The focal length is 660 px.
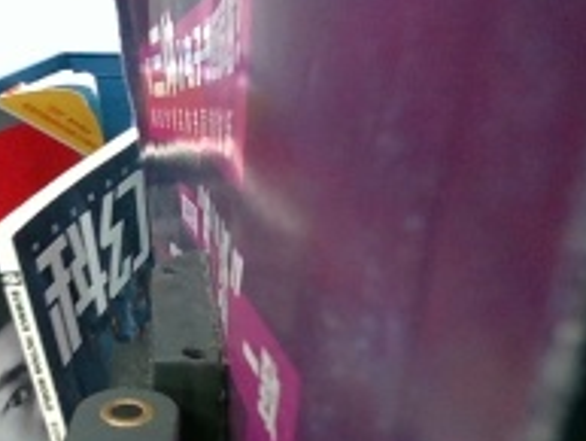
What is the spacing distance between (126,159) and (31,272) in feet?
0.243

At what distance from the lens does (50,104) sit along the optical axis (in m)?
0.299

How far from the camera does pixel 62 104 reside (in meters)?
0.301

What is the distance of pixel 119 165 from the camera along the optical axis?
245mm

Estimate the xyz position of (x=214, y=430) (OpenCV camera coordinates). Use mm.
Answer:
(-11, 30, 93)

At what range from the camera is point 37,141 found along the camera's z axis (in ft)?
1.002

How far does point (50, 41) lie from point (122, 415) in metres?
1.664

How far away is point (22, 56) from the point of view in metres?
1.595

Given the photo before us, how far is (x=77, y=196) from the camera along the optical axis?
0.712 ft

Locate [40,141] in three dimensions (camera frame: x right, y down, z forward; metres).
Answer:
(-0.122, -0.039, 0.306)

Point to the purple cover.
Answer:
[441,205]

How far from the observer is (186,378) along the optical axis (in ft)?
0.298

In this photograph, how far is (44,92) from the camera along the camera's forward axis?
295 mm
